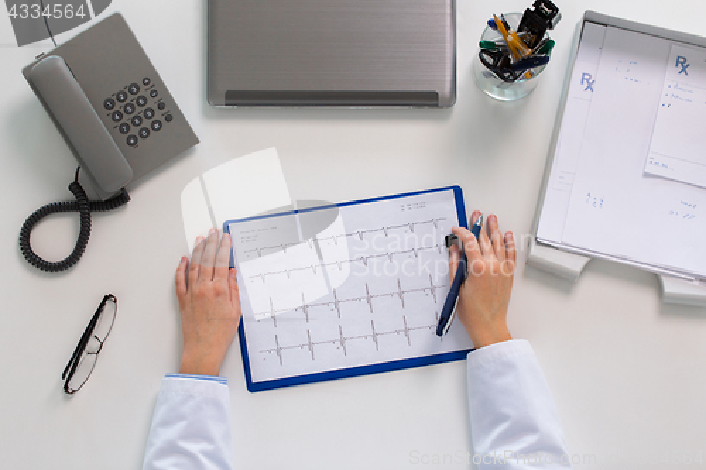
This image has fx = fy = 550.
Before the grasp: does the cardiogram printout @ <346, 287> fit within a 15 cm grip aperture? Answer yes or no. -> no
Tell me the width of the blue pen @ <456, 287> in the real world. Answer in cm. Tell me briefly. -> Approximately 1.1 cm.
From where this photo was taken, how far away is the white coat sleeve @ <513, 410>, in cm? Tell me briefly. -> Somewhere near 67.5 cm.
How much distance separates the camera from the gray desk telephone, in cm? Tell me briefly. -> Roughly 69.2 cm.
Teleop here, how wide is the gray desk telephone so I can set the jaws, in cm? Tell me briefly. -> Around 19.3 cm across.
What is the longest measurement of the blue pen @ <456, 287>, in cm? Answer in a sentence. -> It's 16.0 cm long.
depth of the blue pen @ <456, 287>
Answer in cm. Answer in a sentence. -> It's about 69.2 cm away.
